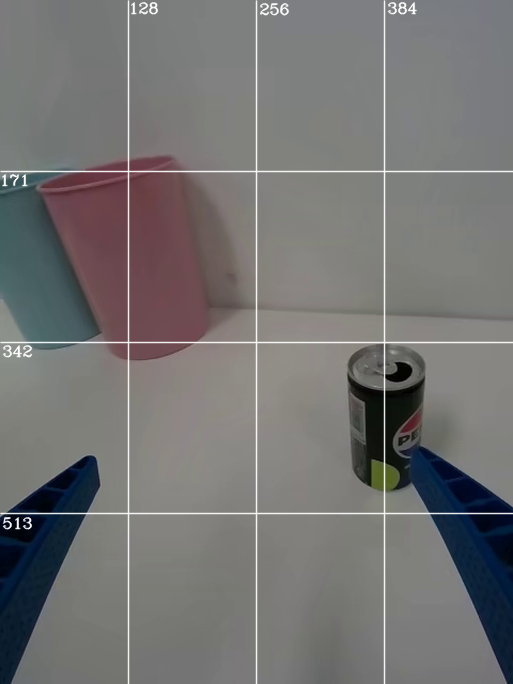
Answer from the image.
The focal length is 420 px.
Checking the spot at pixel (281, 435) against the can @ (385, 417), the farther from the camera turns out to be the spot at pixel (281, 435).
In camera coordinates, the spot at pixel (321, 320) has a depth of fifty-six centimetres.
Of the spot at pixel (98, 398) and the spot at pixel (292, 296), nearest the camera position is the spot at pixel (98, 398).
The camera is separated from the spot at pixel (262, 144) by forty-nine centimetres.
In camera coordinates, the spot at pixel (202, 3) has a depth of forty-three centimetres.
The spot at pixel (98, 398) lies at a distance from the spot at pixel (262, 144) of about thirty-five centimetres.
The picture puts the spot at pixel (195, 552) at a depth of thirty centimetres.
